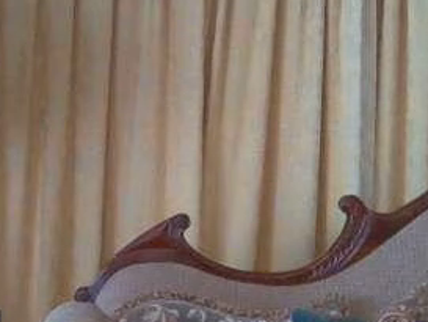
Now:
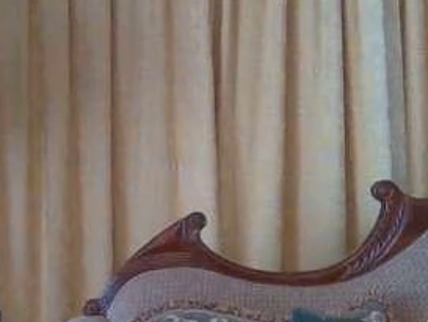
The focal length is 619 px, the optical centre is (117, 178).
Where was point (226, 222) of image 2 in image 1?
[207, 223]
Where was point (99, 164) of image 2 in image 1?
[93, 163]
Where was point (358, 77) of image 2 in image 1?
[335, 99]
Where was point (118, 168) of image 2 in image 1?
[110, 168]
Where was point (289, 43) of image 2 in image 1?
[274, 63]
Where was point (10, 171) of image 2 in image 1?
[10, 165]
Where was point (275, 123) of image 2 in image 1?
[257, 135]
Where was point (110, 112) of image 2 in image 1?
[106, 115]
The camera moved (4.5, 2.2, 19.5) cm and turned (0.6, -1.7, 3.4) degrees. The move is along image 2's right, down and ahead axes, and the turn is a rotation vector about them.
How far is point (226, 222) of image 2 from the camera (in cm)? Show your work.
Match in image 1: (207, 223)
Lens distortion: small
Without the rotation = (207, 223) rotated by (-0.6, 1.7, -3.4) degrees = (229, 224)
Parallax in x = 229 - 226 = 3 px, too small to triangulate
Depth by eye ≈ 239.8 cm
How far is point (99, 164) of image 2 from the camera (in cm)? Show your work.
Match in image 1: (93, 163)
Lens distortion: small
Without the rotation = (93, 163) rotated by (-0.6, 1.7, -3.4) degrees = (111, 170)
Parallax in x = 111 - 99 = 12 px
Pixels from centre = 111 - 117 = -6 px
Depth = (focal length × move right - pixels from centre × move ahead) / parallax = (619 × 4.5 - (-6) × 19.5) / 12 = (2785.5 - (-117)) / 12 = 2902.5 / 12 = 241.9 cm
